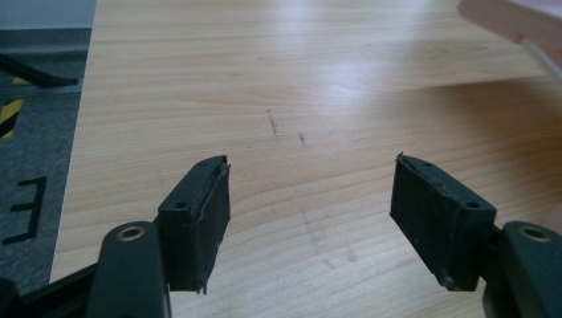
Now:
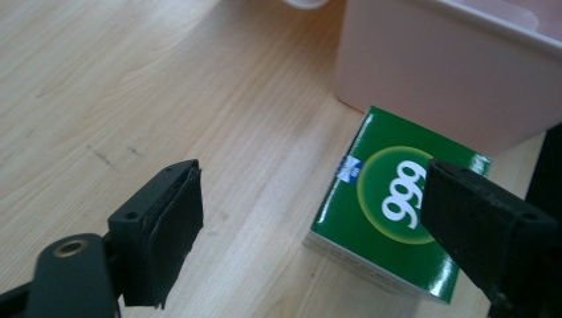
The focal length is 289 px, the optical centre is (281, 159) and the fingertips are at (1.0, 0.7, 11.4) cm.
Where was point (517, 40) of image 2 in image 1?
out of view
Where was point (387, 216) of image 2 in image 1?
out of view
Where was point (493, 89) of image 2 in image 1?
out of view
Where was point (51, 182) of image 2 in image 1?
[221, 114]
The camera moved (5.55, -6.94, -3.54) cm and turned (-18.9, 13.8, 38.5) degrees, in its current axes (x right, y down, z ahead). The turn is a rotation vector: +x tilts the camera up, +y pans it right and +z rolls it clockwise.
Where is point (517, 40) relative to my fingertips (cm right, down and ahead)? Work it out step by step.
Match in image 1: out of view, so can't triangulate
Depth ≈ 14.3 cm
Right of the camera ≈ 11.8 cm
Down from the camera ≈ -6.0 cm
Offset = (right, down, depth) − fingertips = (11.8, -6.0, 14.3) − (1.0, 0.7, 11.4) = (10.8, -6.7, 2.9) cm
Would closing now pinch that exact spot? no
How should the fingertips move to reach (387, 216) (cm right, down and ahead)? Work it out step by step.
Match in image 1: out of view, so can't triangulate
Depth ≈ 15.1 cm
Right of the camera = (x − centre x) × depth ÷ focal length = (387 − 281) × 15.1 ÷ 289 = 5.5 cm
Down from the camera = (y − centre y) × depth ÷ focal length = (216 − 159) × 15.1 ÷ 289 = 3.0 cm
Offset = (right, down, depth) − fingertips = (5.5, 3.0, 15.1) − (1.0, 0.7, 11.4) = (4.5, 2.3, 3.7) cm
Would closing now pinch that exact spot? no
